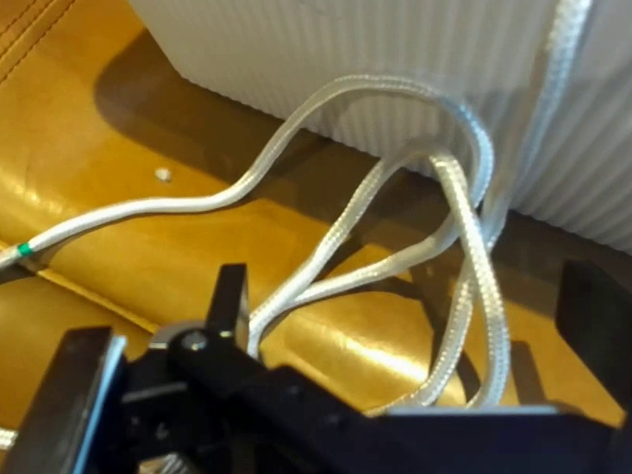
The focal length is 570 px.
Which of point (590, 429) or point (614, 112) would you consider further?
point (614, 112)

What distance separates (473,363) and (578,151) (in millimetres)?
87

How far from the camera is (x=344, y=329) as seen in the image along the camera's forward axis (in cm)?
22.7

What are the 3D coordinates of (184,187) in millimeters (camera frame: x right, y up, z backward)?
(-58, 22, -253)

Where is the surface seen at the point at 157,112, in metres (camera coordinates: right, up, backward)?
(-0.075, 0.059, -0.266)

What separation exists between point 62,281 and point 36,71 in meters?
0.101

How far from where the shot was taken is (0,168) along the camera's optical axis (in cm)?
24.6

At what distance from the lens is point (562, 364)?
21.8 centimetres

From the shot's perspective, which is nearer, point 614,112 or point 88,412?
point 88,412

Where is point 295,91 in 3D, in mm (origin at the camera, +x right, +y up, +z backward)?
(-8, 58, -227)

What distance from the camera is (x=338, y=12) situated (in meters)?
0.169

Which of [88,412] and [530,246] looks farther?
[530,246]

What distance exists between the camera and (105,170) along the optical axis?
0.256 metres

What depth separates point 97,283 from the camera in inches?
9.42

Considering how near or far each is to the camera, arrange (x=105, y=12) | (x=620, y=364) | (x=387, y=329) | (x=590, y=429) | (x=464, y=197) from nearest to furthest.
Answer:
(x=590, y=429) < (x=620, y=364) < (x=464, y=197) < (x=387, y=329) < (x=105, y=12)

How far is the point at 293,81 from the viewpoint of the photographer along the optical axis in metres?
0.220

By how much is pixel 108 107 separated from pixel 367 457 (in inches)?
9.20

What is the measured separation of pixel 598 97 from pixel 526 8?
0.034 metres

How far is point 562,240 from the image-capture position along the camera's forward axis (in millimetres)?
234

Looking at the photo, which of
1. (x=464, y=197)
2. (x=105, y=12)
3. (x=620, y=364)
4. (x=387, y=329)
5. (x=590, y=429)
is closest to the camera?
(x=590, y=429)

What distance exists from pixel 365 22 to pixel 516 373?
13.9 centimetres

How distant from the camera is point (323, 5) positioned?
0.555 feet

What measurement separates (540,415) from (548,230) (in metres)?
0.159
